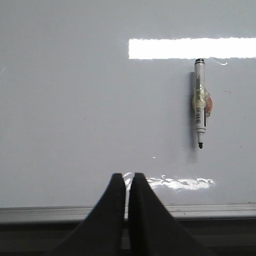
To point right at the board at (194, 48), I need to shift 11.5 cm right and 2.6 cm up.
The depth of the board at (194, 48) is 43.5 cm.
